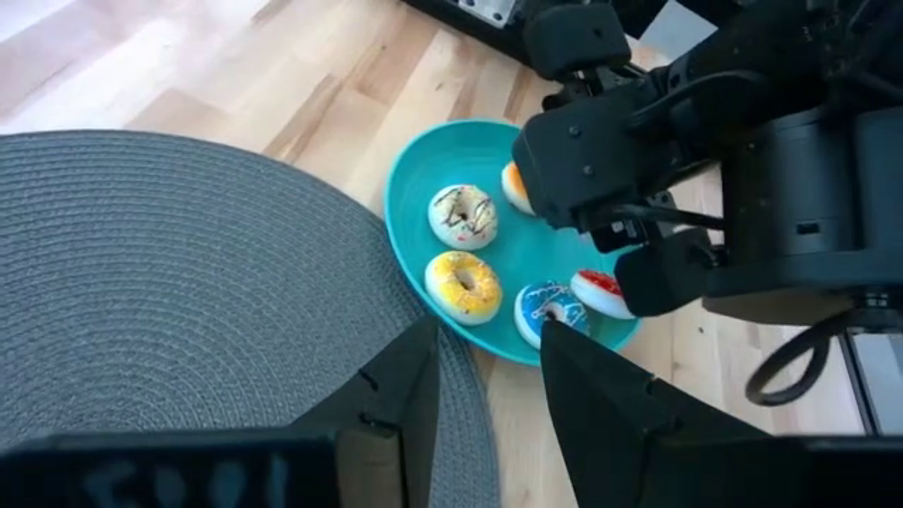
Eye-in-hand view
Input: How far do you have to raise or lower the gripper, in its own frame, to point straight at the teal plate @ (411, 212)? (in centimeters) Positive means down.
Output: 2.0
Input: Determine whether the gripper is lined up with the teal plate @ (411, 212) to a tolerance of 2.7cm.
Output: No.
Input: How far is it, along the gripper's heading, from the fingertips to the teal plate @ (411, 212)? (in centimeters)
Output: 20.3
